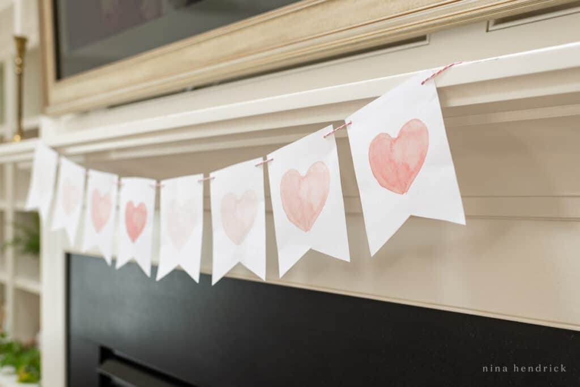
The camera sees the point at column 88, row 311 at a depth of 1.310 metres.
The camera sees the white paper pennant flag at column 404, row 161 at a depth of 0.668 metres.
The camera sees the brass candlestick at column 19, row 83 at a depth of 1.574 metres.
